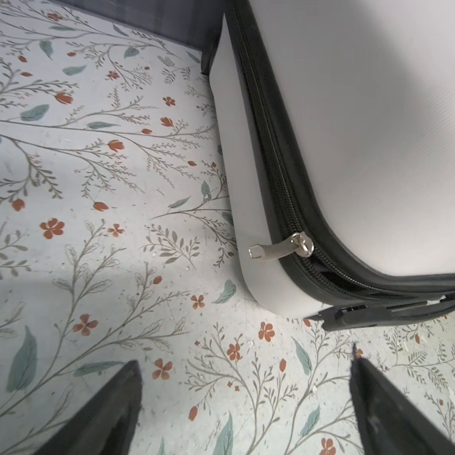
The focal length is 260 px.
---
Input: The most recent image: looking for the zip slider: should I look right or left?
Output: Right
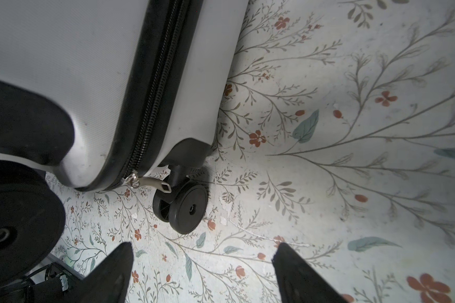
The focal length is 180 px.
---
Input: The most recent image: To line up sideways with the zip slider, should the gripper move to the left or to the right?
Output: Left
